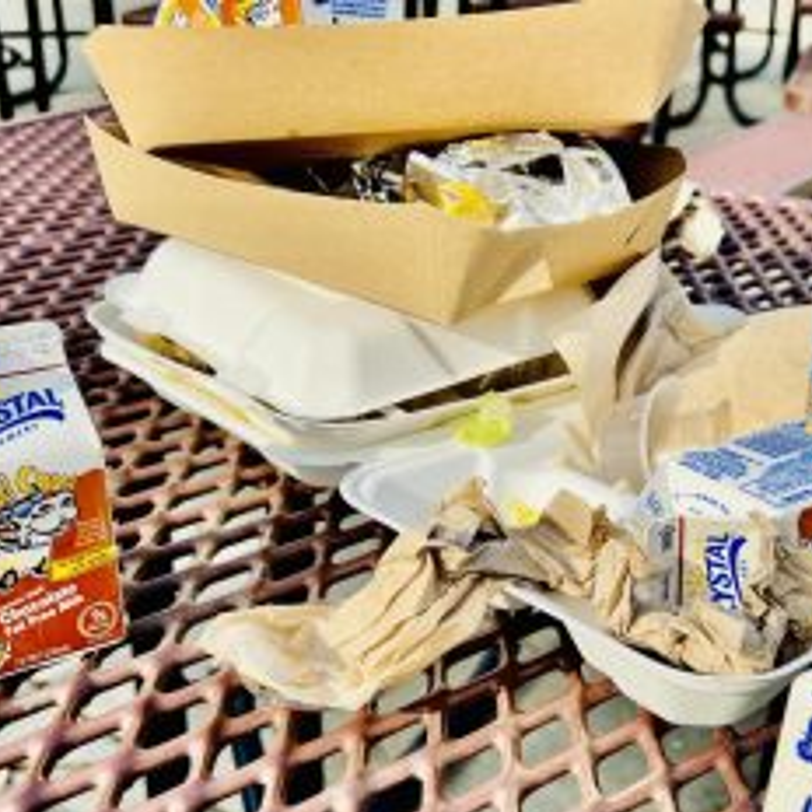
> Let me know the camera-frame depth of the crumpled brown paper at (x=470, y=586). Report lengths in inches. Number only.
21.8
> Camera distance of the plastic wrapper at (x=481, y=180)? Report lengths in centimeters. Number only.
70.6
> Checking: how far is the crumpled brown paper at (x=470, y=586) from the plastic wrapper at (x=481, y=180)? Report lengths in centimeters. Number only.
21.0
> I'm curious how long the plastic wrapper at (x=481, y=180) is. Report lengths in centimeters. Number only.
13.9
